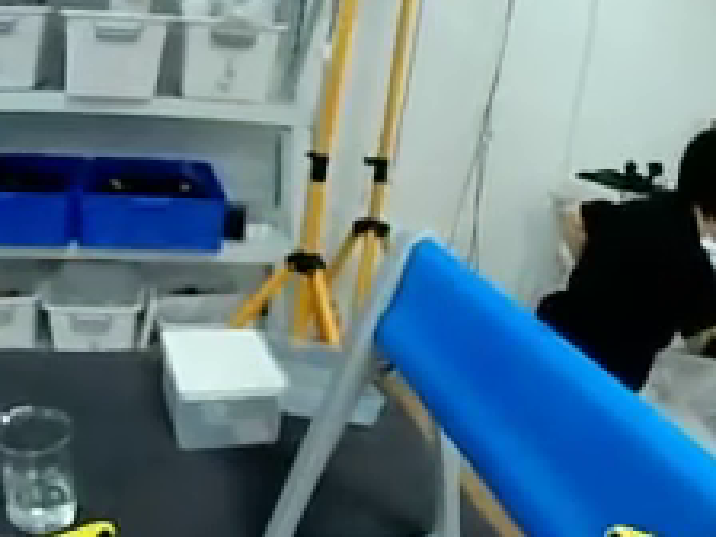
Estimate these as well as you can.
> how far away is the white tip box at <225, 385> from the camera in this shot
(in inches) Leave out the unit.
24.0
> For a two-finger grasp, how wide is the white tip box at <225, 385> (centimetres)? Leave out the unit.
11.3
